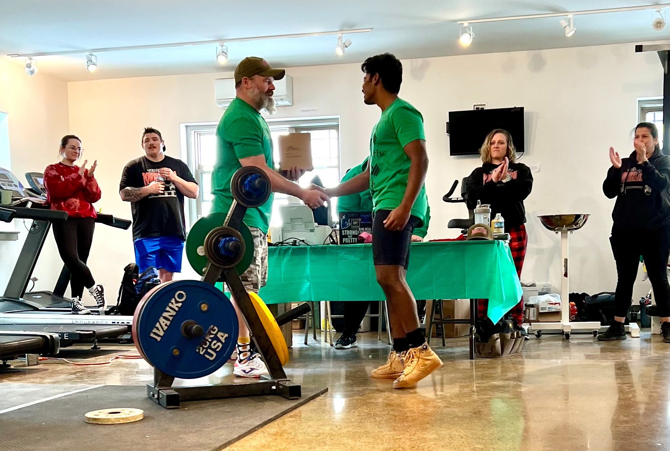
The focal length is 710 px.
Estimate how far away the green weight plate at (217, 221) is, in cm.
287.7
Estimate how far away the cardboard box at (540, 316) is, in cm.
605.5
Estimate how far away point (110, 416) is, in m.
2.447
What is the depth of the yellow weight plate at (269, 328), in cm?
298.6
